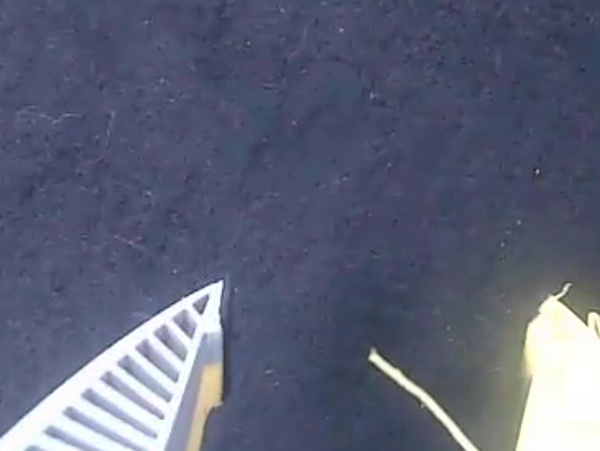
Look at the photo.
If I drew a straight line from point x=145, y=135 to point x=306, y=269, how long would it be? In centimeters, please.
approximately 4.9 cm
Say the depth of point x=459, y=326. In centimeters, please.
approximately 16.4 cm
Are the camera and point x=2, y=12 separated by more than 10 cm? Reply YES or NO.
YES
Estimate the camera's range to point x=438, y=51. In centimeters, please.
approximately 17.7 cm
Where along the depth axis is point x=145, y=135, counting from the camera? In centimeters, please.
approximately 17.4 cm
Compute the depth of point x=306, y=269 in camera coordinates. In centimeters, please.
approximately 16.7 cm
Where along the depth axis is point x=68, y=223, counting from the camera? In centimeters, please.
approximately 17.1 cm
